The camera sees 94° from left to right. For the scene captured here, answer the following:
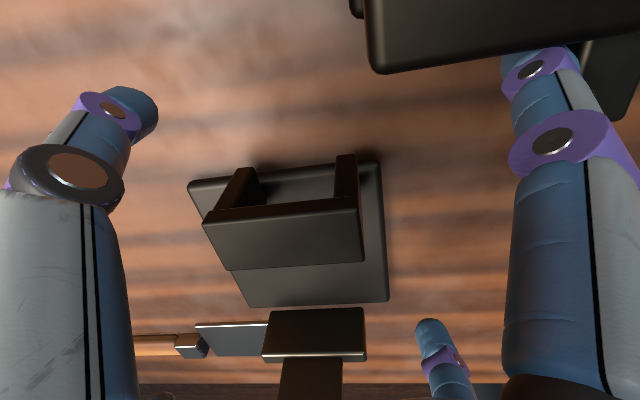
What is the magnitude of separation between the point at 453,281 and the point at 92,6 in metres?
0.319

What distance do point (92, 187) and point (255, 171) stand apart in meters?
0.126

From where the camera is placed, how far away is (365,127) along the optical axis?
0.187 metres

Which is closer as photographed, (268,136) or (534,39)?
(534,39)

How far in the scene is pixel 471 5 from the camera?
0.304 ft

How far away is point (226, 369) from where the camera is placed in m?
0.407

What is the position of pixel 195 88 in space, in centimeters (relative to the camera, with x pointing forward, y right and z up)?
(18.1, -7.6, 6.8)

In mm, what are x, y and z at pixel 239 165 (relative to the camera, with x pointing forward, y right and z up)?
(211, -57, 25)

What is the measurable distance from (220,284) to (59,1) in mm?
237

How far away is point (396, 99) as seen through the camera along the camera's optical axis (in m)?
0.176

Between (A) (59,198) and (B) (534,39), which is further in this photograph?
(B) (534,39)

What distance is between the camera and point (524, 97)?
9.3 cm

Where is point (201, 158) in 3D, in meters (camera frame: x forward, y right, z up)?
(0.210, -0.084, 0.029)

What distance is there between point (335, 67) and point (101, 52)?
0.136 metres

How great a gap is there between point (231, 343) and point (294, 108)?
295mm

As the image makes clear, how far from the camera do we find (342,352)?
9.48 inches

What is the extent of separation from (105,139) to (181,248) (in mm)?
196

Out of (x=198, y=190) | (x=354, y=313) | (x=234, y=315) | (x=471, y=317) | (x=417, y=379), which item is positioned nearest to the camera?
(x=198, y=190)

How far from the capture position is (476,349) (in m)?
0.331

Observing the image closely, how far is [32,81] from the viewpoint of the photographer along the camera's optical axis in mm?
185

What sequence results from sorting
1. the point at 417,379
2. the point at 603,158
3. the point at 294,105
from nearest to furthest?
the point at 603,158 → the point at 294,105 → the point at 417,379

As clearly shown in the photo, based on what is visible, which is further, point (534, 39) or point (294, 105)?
point (294, 105)

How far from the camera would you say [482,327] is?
306 mm
